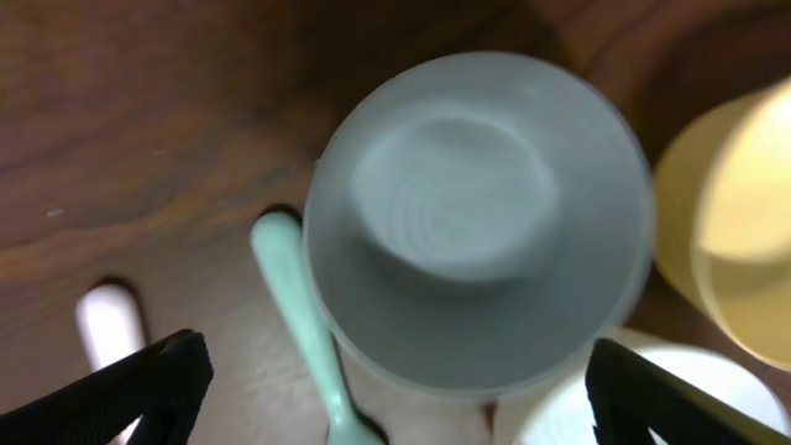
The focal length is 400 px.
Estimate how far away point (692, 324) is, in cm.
19.8
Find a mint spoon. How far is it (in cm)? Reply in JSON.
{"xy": [310, 323], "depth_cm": 18.0}
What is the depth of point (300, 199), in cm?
17.4
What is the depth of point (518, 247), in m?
0.18
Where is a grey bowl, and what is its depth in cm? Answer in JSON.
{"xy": [476, 223], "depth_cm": 18.0}
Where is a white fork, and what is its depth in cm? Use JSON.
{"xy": [113, 323], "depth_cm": 17.3}
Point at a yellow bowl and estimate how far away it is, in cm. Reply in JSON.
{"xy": [729, 223], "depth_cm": 18.9}
